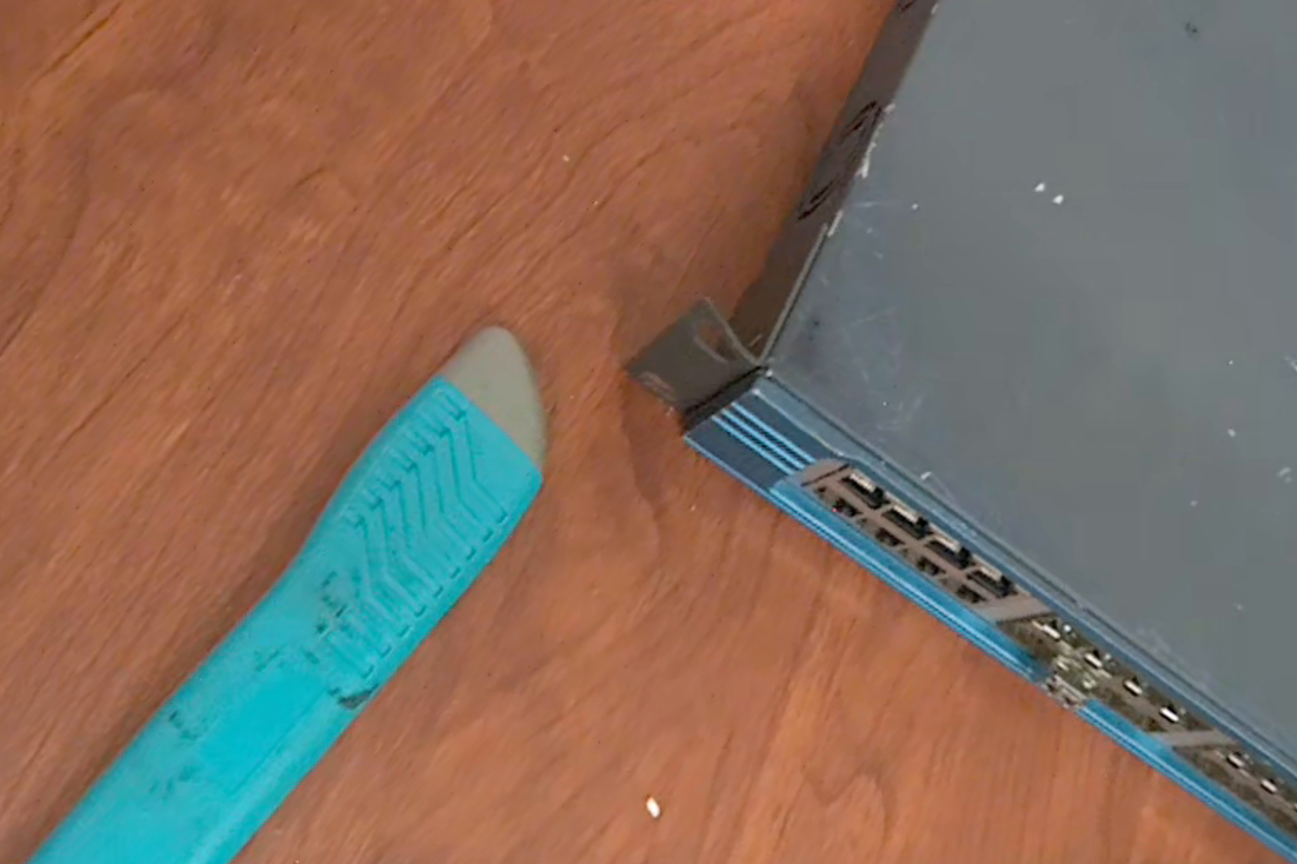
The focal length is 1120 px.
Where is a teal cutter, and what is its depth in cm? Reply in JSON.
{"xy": [435, 494], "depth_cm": 24.0}
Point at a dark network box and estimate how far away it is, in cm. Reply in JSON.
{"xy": [1202, 349], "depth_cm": 32.1}
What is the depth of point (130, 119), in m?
0.246
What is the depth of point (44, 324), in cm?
22.8
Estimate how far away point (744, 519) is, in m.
0.289
